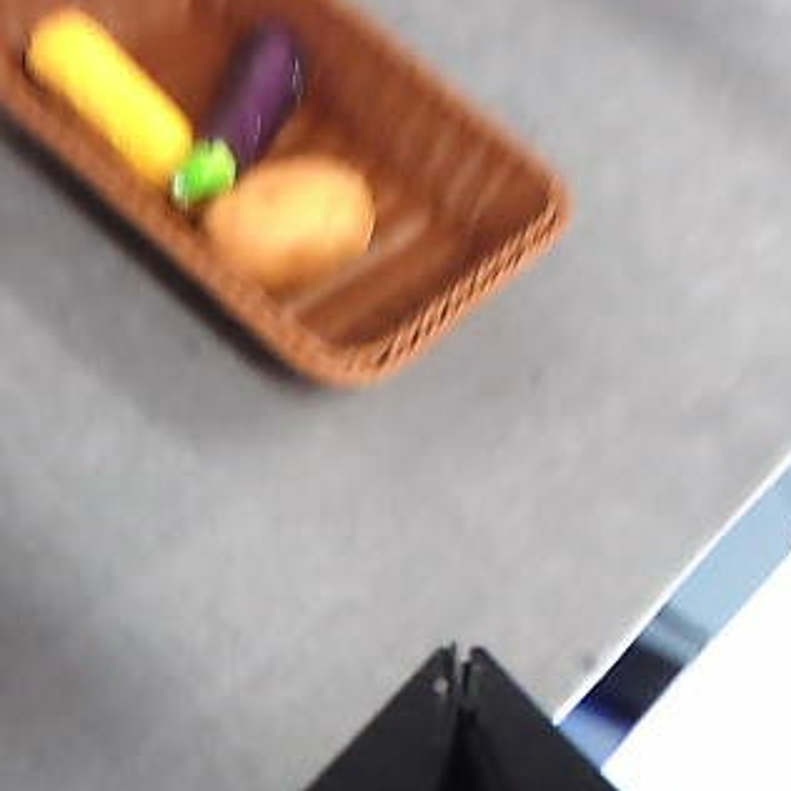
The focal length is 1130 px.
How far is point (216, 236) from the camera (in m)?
0.547
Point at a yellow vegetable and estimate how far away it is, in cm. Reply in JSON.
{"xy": [71, 56], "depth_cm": 56.7}
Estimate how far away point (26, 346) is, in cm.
54.0
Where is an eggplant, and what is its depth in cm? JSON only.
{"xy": [266, 81], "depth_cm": 60.8}
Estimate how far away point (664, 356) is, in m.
0.641
